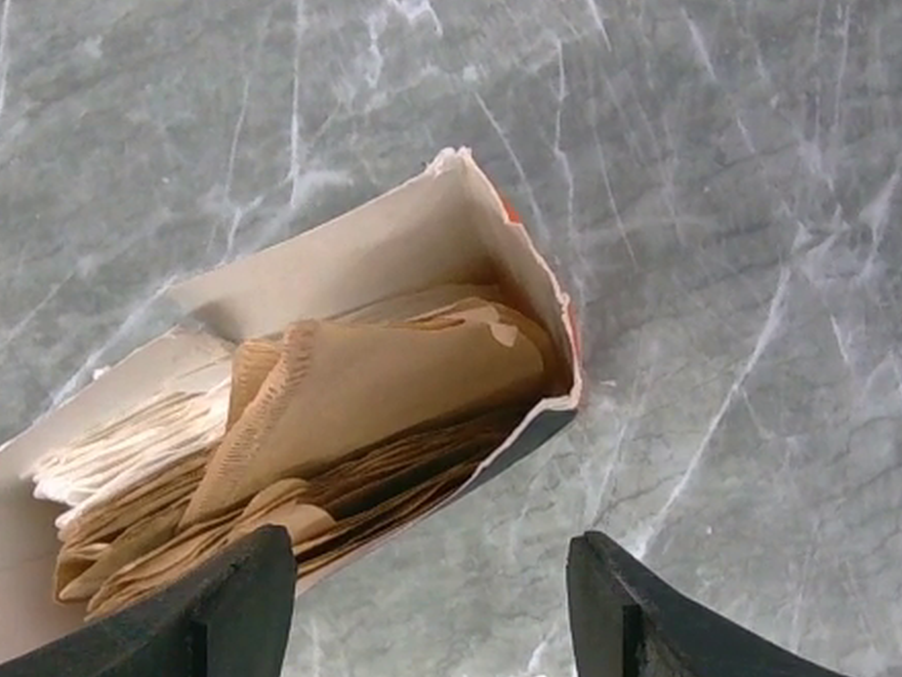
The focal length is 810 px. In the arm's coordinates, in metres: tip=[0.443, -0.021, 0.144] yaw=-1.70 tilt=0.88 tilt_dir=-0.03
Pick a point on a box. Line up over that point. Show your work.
Box: pixel (466, 208)
Spot straight below the gripper: (500, 491)
Error right in the picture ≈ 0.003 m
Error up in the picture ≈ 0.065 m
Picture right, in the arm's axes = (cos(yaw), sin(yaw)) = (cos(-1.70), sin(-1.70)) = (-0.129, -0.992)
Picture up, in the arm's axes = (-sin(yaw), cos(yaw)) = (0.992, -0.129)
Move = error right * picture right + error up * picture up = 0.003 * (-0.129, -0.992) + 0.065 * (0.992, -0.129) = (0.064, -0.011) m
New position = tip + move = (0.443, -0.021) + (0.064, -0.011) = (0.507, -0.032) m
Length of the move = sqrt(0.064^2 + (-0.011)^2) = 0.065 m
Lined up to begin with (within 0.02 m)? 0.065 >= 0.02, so no
